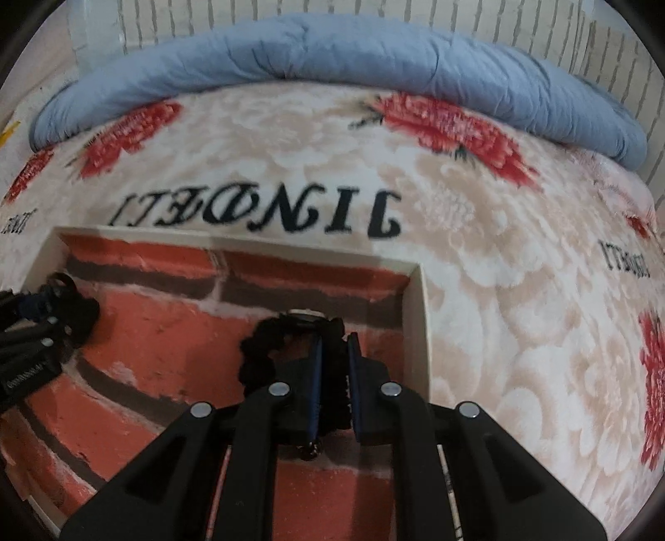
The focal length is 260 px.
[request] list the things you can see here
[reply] black gripper, dark looped object, brick-patterned box, floral fabric, rolled blue cloth
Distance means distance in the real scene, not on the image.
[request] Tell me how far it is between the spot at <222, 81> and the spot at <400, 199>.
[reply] 17.6 in.
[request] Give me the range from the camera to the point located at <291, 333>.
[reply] 5.3 in.
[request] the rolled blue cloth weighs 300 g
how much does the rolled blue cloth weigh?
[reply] 300 g
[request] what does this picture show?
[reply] it shows a black gripper at a dark looped object in a brick-patterned box on a floral cloth.
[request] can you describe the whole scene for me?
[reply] a black gripper reaches over a shallow box or tray with a red brick pattern inside, and a dark looped object sits between its jaws. the box rests on beige fabric printed with red flowers and upside-down lettering. a rolled light blue cloth lies along the back, in front of something striped.
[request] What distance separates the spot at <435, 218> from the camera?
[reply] 7.7 in.
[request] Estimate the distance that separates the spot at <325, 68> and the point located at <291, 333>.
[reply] 17.8 in.
